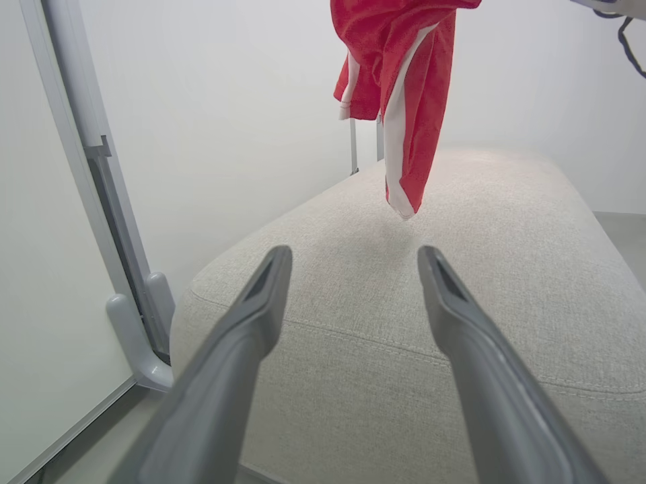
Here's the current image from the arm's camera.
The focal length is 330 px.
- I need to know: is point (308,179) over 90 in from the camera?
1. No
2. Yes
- 1.
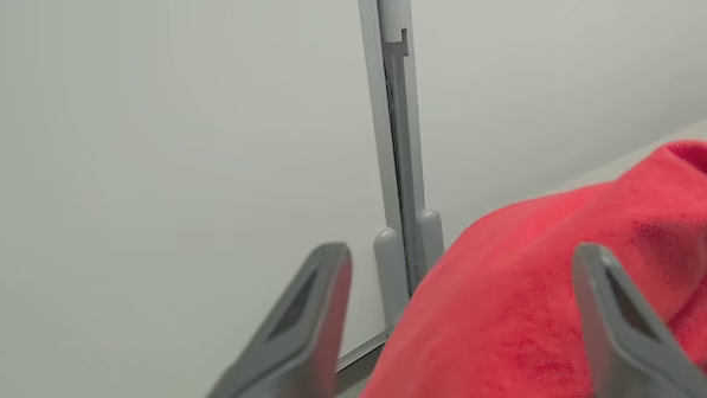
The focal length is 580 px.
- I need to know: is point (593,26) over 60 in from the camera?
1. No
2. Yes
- 1.
